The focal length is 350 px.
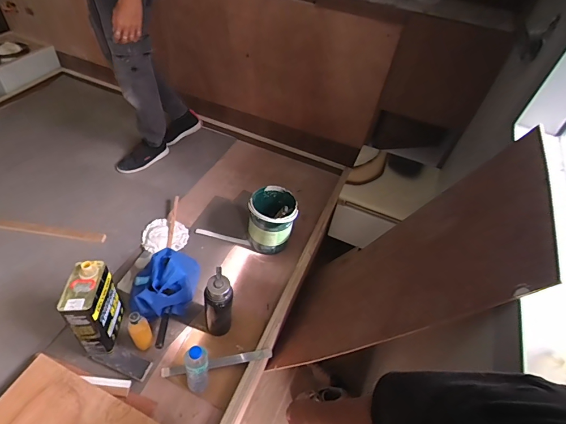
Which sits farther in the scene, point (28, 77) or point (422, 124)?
point (28, 77)

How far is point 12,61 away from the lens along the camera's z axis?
1783mm

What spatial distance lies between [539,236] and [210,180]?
54.82 inches

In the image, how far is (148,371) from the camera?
1027 millimetres

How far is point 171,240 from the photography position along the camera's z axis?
50.85 inches

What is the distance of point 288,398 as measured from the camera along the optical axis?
131.0cm

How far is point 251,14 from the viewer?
1.40 m

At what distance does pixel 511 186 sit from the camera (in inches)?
26.06

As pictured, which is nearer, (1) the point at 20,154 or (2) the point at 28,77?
(1) the point at 20,154

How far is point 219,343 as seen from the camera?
112.0 cm

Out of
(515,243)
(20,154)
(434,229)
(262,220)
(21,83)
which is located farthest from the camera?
(21,83)

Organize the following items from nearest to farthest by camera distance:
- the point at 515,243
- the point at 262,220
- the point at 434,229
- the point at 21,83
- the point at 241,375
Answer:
the point at 515,243 → the point at 434,229 → the point at 241,375 → the point at 262,220 → the point at 21,83

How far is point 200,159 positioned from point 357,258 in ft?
3.19

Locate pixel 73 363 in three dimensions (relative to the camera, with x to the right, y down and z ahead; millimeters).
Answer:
(-620, 447, 996)

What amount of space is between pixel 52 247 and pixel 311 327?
1007 mm

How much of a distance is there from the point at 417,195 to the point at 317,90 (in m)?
0.60

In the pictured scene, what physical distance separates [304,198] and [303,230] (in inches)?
9.37

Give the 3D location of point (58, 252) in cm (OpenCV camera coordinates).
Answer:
(-85.4, 15.4, 127.6)

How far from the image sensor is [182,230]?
1311mm

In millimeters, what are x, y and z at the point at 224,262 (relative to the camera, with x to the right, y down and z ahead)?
(-226, 192, 1326)

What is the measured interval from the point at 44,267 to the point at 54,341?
32.7 centimetres

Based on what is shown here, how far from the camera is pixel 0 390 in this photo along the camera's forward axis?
36.95 inches
